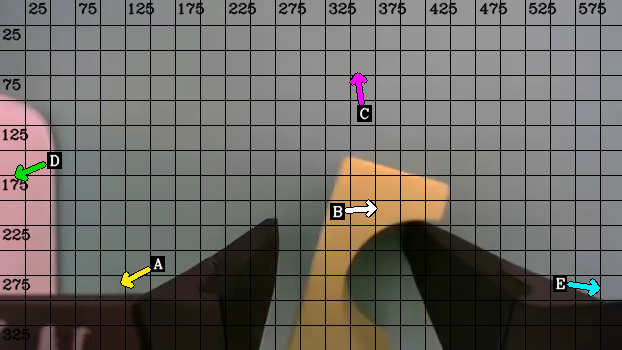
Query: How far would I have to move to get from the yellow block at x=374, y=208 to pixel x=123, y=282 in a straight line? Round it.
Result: 4 inches.
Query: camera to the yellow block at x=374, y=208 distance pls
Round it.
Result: 3 inches.
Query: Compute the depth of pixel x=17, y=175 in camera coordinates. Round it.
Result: 5 inches.
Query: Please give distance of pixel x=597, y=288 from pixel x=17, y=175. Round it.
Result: 8 inches.
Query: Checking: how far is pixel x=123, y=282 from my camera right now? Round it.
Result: 5 inches.
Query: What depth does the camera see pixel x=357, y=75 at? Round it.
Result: 4 inches.
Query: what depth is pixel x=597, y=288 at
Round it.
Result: 4 inches.
